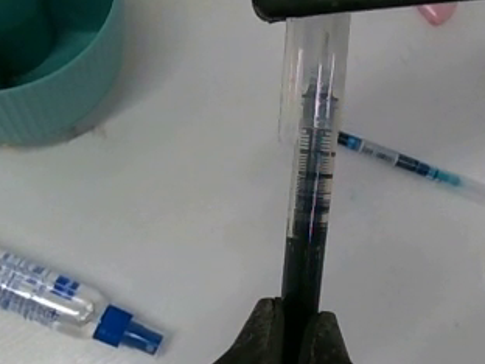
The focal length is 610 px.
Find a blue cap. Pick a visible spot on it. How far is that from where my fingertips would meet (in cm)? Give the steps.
Where the fingertips would meet: pixel (298, 320), depth ≈ 14.9 cm
Blue cap: pixel (117, 330), depth ≈ 36.3 cm
Forward = object depth - fingertip depth = 36.3 - 14.9 = 21.4 cm
Right of the fingertips ≈ -11.7 cm
Down from the fingertips ≈ 3.0 cm
Distance = sqrt(forward^2 + right^2 + down^2) = sqrt(21.4^2 + (-11.7)^2 + 3.0^2) = 24.6 cm
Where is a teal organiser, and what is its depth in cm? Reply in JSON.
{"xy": [3, 59], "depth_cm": 35.1}
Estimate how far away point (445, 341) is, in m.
0.441
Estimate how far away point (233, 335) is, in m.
0.403
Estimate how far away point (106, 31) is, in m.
0.327
